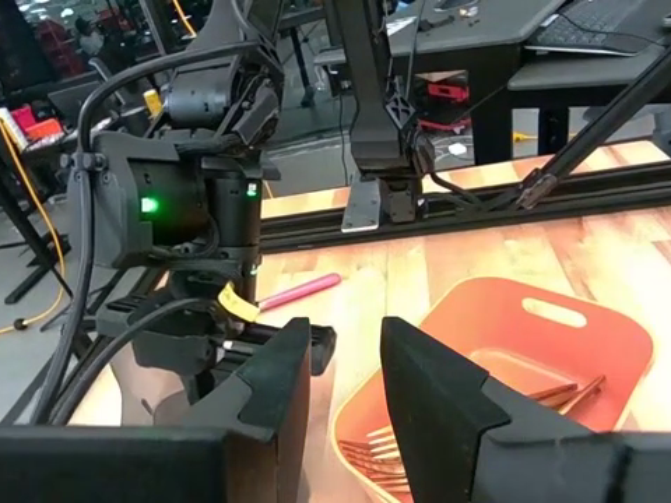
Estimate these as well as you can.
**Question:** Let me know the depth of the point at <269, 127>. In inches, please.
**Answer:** 12.1 inches.

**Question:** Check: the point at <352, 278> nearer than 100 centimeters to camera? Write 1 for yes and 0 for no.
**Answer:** 1

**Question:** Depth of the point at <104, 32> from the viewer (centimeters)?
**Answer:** 334.8 centimeters.

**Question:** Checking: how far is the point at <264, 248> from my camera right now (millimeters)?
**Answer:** 650 millimeters.

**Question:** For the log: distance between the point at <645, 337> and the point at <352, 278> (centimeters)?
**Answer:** 30.7 centimeters.

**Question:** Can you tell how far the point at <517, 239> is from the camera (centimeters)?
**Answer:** 55.3 centimeters.

